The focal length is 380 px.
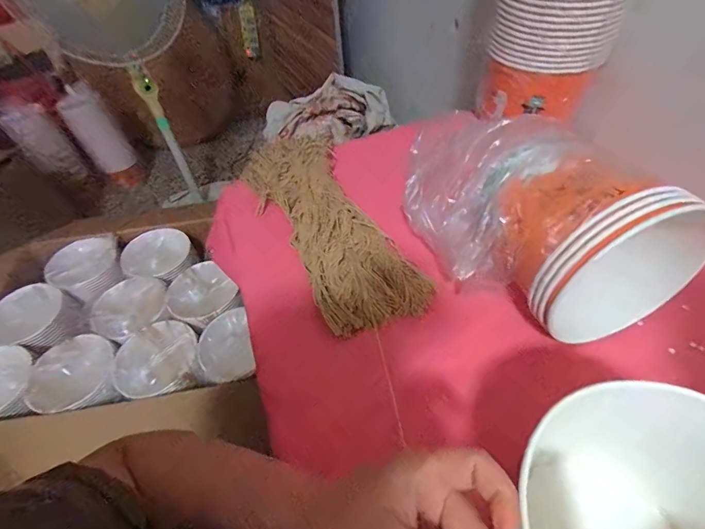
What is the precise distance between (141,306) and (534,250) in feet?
2.795

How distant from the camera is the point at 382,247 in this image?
1.538ft

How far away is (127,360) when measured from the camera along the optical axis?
0.779 metres

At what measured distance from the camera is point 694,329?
0.401 m

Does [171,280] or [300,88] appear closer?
[171,280]

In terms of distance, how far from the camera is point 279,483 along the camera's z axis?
0.366 metres

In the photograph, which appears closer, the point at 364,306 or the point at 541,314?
the point at 541,314

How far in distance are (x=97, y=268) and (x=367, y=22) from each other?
1.197 meters

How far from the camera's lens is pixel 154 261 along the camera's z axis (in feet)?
3.298

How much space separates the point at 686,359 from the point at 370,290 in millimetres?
330

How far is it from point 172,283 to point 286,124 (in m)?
0.598

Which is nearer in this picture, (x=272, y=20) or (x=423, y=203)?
(x=423, y=203)

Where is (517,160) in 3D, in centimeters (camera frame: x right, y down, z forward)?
(17.1, -10.8, 39.8)

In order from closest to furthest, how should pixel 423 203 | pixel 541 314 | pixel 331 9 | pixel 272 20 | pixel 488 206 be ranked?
pixel 541 314
pixel 488 206
pixel 423 203
pixel 272 20
pixel 331 9

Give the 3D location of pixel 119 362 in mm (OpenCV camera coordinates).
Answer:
(-473, 199, 778)

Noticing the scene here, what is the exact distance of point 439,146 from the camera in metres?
0.462

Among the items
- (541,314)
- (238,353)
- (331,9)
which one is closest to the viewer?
(541,314)

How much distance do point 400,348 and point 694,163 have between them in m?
0.392

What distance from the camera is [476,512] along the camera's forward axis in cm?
20.2

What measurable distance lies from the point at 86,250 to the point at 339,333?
92.1 centimetres

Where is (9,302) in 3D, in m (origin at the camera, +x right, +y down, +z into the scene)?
(-0.839, 0.094, 0.936)

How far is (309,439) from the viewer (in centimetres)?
39.3

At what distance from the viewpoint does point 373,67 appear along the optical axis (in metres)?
1.518
